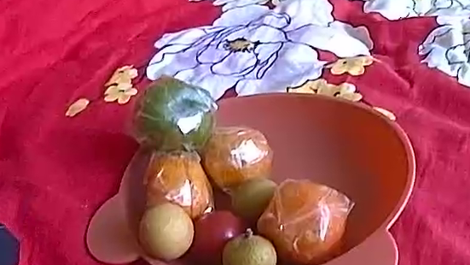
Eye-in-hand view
**Question:** The orange plastic bowl at [332, 142] is the destination. Which way should the green fruit at [176, 114] be pushed: left or right?
**Answer:** right

**Question:** Based on the photo, is the green fruit at [176, 114] too wide to grip with fingers that open to 0.8 inches?
**Answer:** yep

